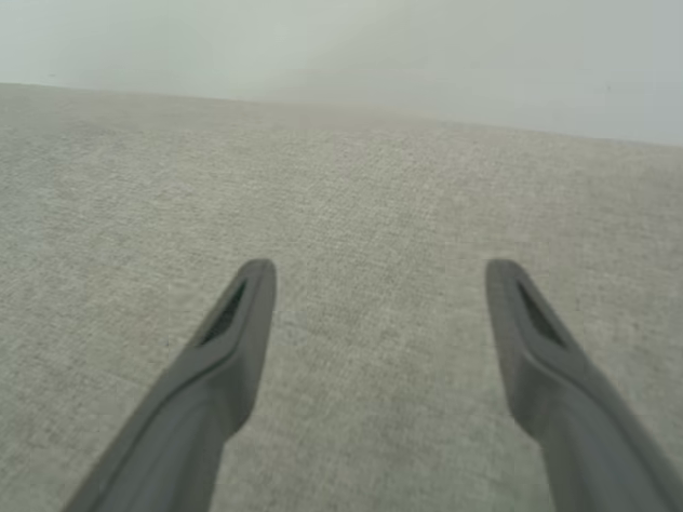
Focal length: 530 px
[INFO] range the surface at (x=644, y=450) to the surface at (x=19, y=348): 160mm.
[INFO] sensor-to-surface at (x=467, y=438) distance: 118mm.
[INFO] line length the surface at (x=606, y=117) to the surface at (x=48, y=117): 423mm.
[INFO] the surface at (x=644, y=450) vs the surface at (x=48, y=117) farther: The surface at (x=48, y=117).
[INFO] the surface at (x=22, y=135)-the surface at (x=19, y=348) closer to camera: The surface at (x=19, y=348).
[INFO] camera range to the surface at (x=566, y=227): 183mm.
